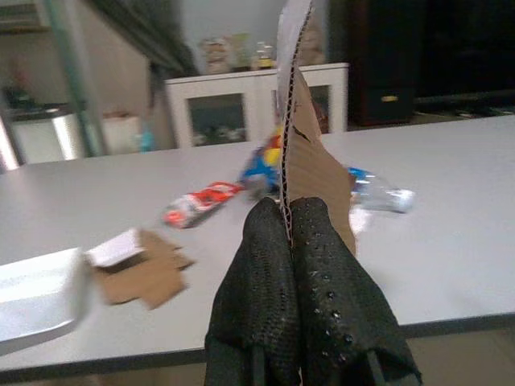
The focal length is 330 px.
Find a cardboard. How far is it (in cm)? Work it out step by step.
Location: (149, 275)
Opposite edges: (107, 300), (178, 247)
Size in pixels = √((178 − 107)² + (300 − 247)²) = 89 px
Real size ≈ 9.5 cm
Distance from the camera = focal length × real size / size in pixels = 330 × 9.5 / 89 = 35.2 cm
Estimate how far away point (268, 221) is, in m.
0.082
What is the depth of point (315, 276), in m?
0.064
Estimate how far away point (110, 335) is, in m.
0.278
